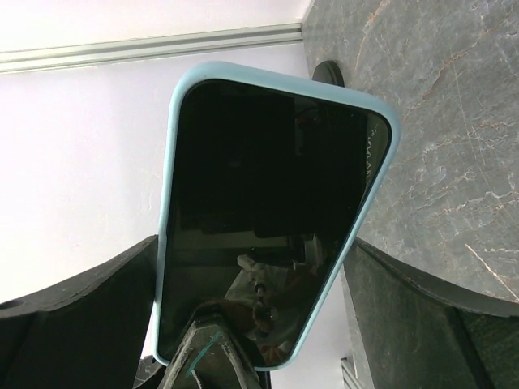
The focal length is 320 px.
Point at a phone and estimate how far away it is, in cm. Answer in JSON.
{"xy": [278, 158], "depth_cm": 10.6}
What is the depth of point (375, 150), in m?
0.105
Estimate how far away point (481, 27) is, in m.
0.228
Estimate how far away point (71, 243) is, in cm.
64.0
